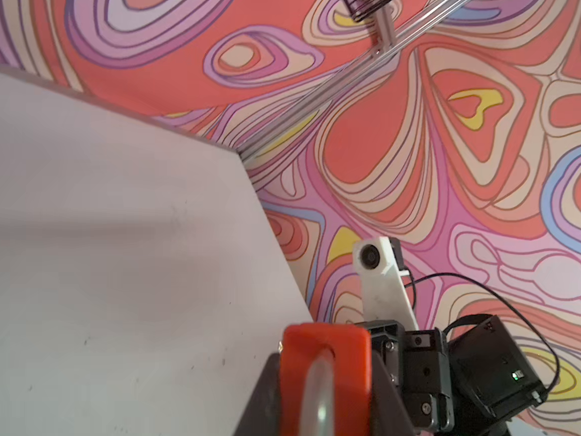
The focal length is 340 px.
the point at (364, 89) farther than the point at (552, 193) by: 17 cm.
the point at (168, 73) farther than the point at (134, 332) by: 17 cm.
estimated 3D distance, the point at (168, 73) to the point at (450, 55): 60 cm.
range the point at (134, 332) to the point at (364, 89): 67 cm.
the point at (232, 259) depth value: 62 cm.
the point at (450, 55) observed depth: 71 cm.
